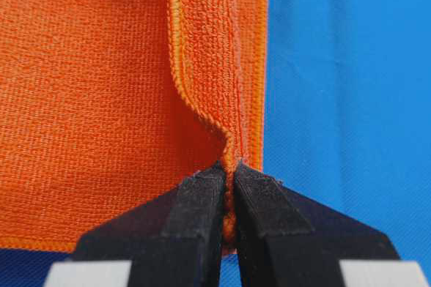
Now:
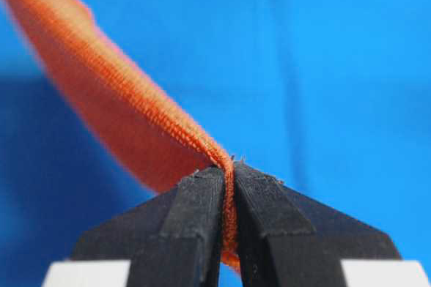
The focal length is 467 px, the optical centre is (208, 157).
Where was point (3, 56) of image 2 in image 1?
out of view
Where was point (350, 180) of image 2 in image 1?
out of view
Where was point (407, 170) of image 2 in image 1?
out of view
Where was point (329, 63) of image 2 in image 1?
out of view
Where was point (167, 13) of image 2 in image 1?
out of view
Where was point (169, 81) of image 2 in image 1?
out of view
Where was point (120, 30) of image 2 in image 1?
out of view
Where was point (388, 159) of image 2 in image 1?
out of view
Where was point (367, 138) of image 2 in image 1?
out of view
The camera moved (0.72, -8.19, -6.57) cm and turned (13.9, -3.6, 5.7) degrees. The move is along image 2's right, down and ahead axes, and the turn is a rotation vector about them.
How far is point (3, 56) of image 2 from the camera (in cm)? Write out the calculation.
Same point in image 1: out of view, so can't triangulate
Depth by eye ~ 38.9 cm
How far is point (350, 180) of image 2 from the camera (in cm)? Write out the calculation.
Same point in image 1: out of view, so can't triangulate
Depth by eye ~ 35.4 cm
